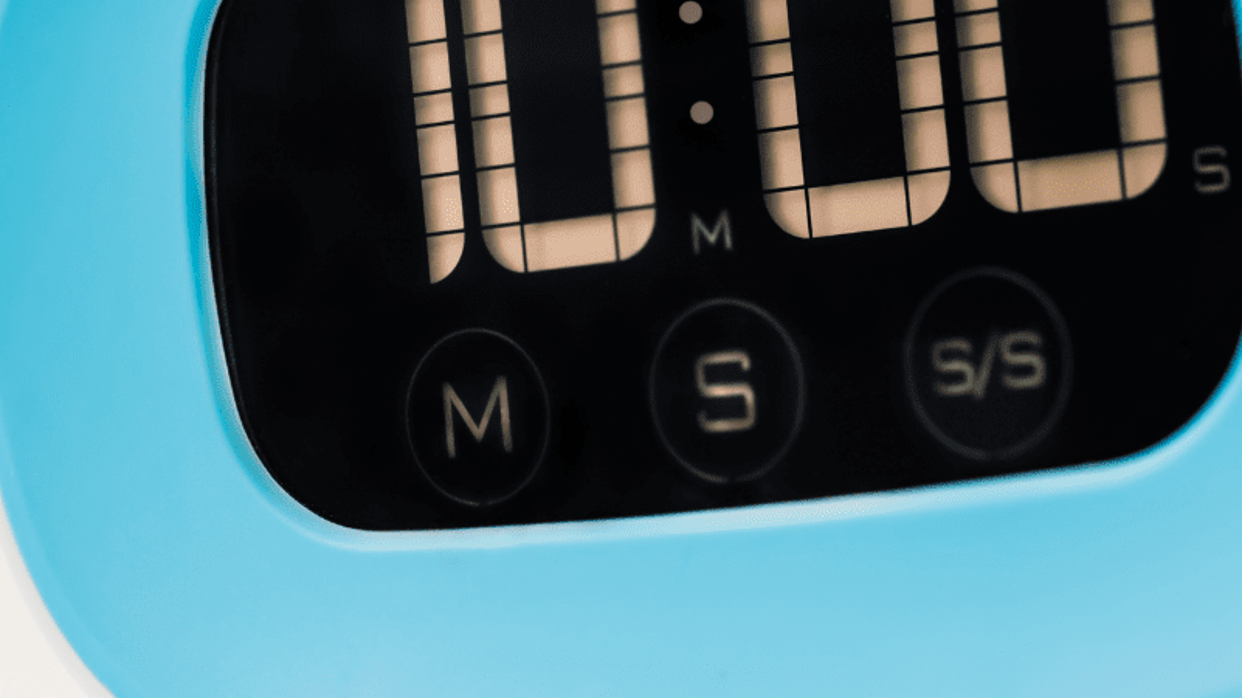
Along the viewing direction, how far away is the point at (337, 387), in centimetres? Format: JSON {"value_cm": 15.3}
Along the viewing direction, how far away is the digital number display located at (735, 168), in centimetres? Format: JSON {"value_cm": 14.7}
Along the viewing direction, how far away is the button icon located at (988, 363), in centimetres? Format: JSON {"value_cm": 14.2}
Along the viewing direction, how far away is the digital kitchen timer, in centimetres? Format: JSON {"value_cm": 14.6}
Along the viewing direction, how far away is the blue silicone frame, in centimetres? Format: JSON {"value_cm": 14.1}
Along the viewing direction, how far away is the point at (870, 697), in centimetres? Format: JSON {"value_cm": 13.9}
